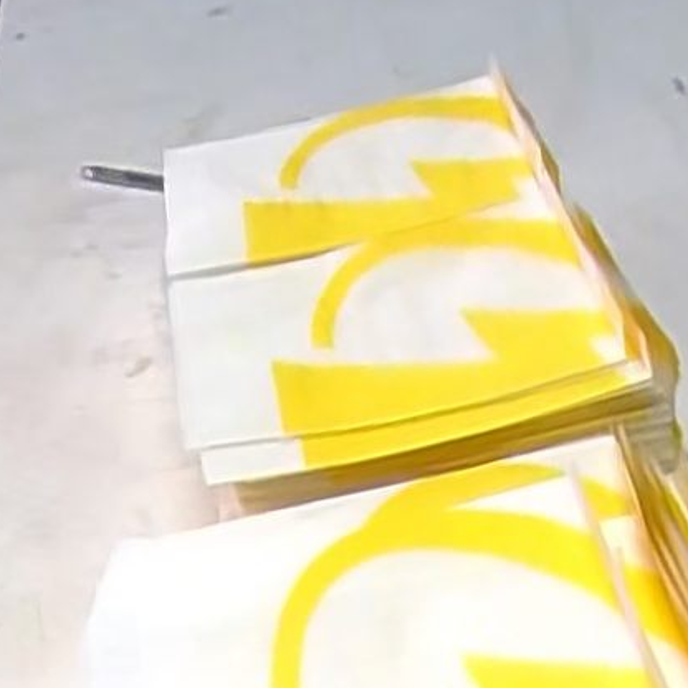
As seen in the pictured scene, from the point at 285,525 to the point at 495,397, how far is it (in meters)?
0.095

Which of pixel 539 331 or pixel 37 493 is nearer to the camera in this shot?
pixel 539 331

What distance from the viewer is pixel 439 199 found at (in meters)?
0.574

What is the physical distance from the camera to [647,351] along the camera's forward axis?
0.470 meters

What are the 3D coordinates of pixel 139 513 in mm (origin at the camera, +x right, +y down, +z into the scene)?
(-90, 74, 534)

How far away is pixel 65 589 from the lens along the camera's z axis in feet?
1.646

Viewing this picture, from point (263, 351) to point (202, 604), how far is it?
0.125 meters

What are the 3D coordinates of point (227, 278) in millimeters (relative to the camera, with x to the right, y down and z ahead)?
(-53, -29, 558)

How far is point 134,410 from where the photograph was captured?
598 millimetres

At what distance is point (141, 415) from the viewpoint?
1.945 feet

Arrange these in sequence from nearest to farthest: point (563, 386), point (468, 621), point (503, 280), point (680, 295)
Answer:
point (468, 621) → point (563, 386) → point (503, 280) → point (680, 295)

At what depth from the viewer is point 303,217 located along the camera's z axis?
590 mm

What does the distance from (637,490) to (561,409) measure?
0.150 feet

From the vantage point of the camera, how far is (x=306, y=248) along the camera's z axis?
0.569 m

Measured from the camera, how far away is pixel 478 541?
1.397 feet

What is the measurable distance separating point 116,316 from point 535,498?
323 millimetres

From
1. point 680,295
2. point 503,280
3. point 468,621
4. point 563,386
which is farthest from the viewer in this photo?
point 680,295

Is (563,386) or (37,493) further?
(37,493)

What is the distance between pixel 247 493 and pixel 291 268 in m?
0.130

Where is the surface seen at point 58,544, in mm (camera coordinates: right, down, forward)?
(-123, 87, 525)

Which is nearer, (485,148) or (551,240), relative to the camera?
(551,240)

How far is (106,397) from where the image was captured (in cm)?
61.4

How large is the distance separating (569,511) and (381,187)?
223mm
